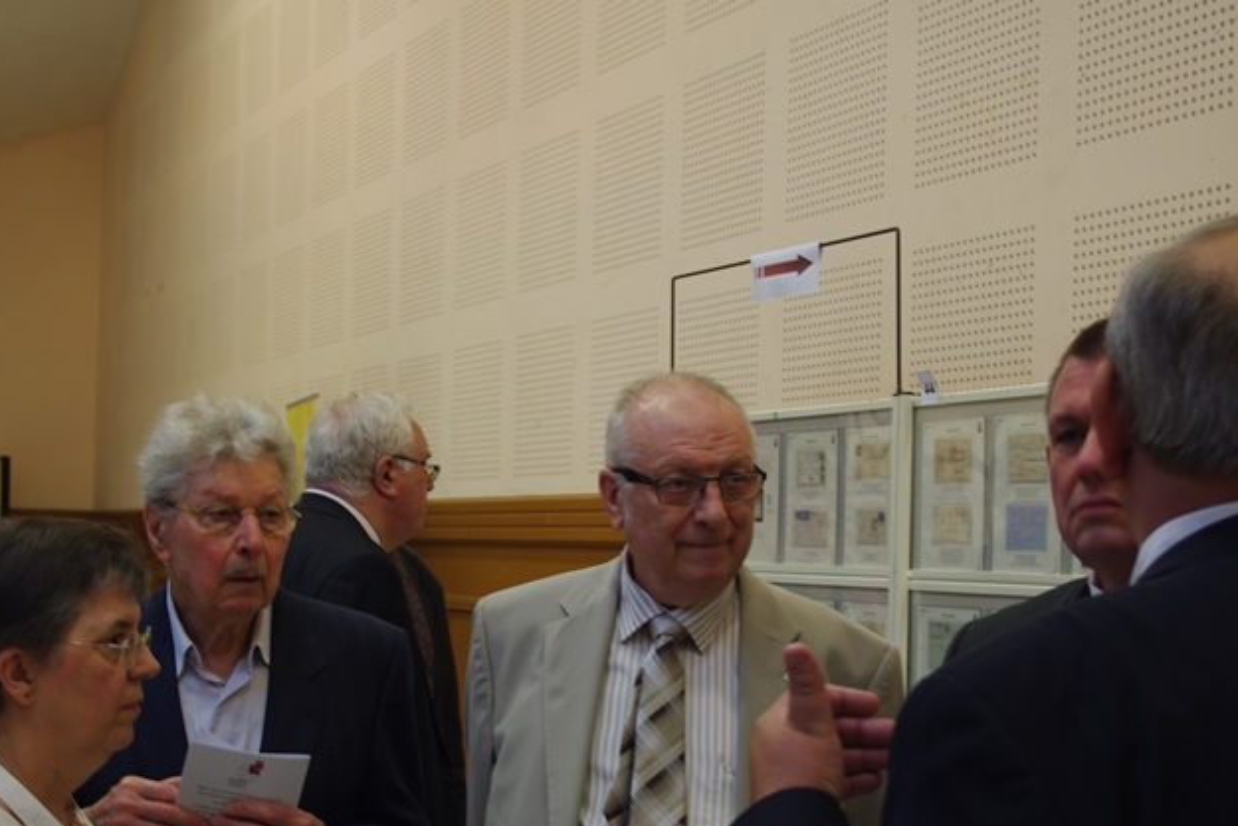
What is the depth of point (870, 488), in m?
4.375
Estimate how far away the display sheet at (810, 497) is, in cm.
479.3
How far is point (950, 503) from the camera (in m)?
4.110
